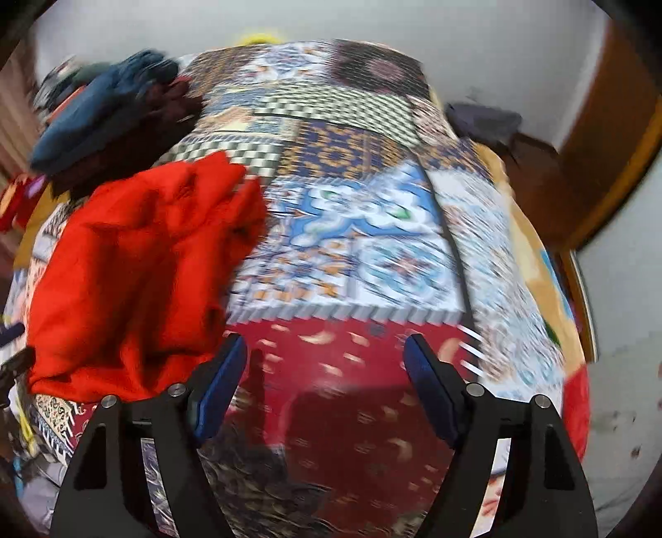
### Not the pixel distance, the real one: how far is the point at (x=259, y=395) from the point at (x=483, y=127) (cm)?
143.8 cm

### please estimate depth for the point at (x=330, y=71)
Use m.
0.433 m

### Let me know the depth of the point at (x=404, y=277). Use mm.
146 mm

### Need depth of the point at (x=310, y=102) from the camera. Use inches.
14.2 in

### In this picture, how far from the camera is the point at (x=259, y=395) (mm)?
115 mm

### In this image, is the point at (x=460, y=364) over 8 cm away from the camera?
yes

